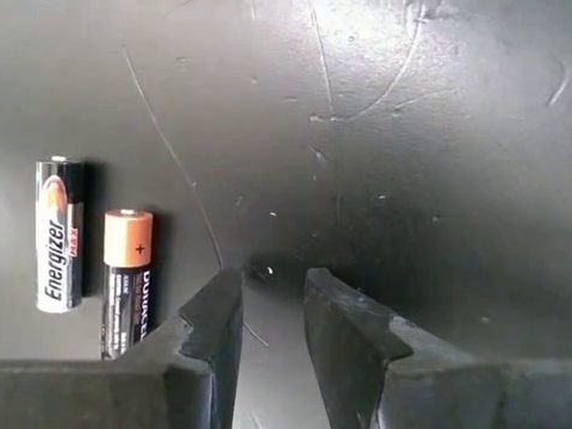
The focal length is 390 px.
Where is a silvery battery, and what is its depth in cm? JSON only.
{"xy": [58, 234], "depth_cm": 12.2}
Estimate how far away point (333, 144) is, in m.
0.102
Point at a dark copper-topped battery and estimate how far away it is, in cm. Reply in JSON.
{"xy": [130, 280], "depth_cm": 11.7}
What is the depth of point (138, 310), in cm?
12.0
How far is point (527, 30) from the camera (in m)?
0.086
